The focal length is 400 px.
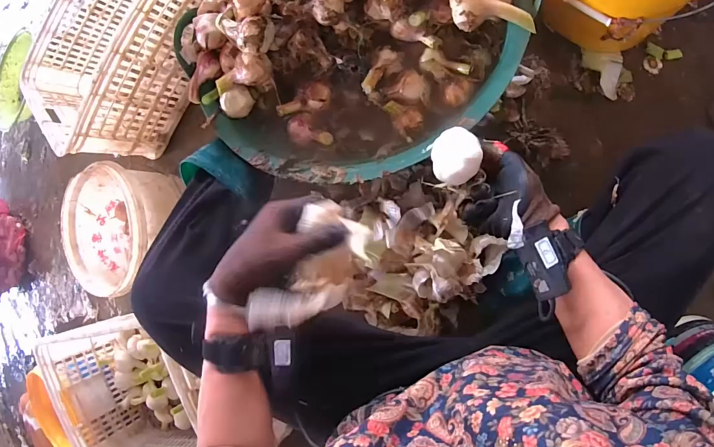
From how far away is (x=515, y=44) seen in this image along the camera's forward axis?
494 mm

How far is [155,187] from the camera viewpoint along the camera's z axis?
0.715 metres

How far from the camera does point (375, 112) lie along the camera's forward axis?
58.8 cm

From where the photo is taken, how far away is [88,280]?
2.250 ft

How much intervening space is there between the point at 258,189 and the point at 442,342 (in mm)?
354

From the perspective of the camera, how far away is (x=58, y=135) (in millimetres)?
628

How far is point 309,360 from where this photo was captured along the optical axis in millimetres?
374

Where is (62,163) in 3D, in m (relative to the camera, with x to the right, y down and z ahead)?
(-1.049, -0.193, 1.117)

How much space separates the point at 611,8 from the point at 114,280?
3.408ft

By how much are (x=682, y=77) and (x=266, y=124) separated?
77.6 centimetres

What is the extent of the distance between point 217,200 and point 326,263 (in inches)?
8.80

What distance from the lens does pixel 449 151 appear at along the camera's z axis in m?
0.393

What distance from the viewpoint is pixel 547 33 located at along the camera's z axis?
2.081 feet

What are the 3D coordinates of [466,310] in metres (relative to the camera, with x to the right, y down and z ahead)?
(0.196, 0.160, 0.698)

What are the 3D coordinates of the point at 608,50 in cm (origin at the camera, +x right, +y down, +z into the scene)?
(45.2, -31.8, 57.6)

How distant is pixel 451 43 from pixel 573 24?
27.5 centimetres

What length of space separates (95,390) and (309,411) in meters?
0.850

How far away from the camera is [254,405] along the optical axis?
1.143 ft
